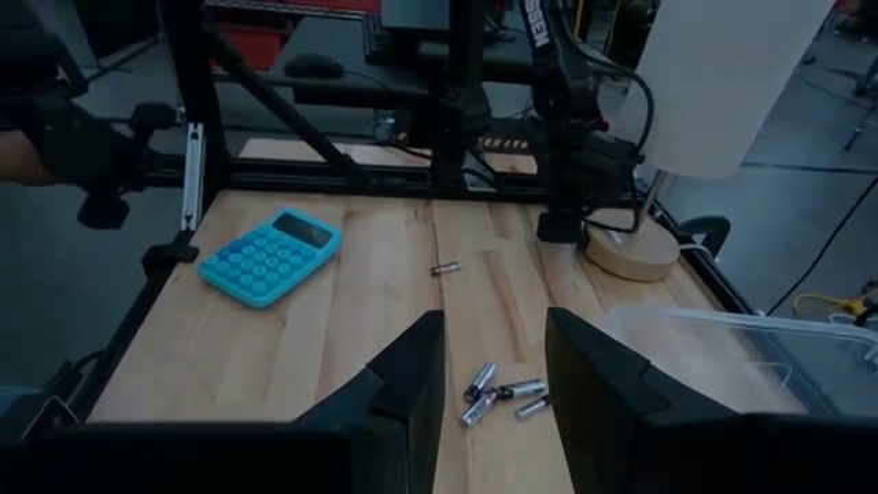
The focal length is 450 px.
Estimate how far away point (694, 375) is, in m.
0.509
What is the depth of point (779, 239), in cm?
244.7
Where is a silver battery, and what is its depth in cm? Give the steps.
Pixel: (483, 405)
Edge pixels: (463, 425), (495, 393)
Size in the image = sqrt((495 - 463)**2 + (425 - 393)**2) = 45 px
Actual size ~ 4.6 cm
Distance = focal length * actual size / size in the image = 450 * 4.6 / 45 = 46.0 cm
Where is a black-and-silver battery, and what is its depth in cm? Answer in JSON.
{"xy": [489, 369], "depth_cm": 46.8}
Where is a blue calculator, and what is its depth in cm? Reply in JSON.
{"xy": [257, 268], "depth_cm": 53.0}
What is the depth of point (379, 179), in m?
0.736
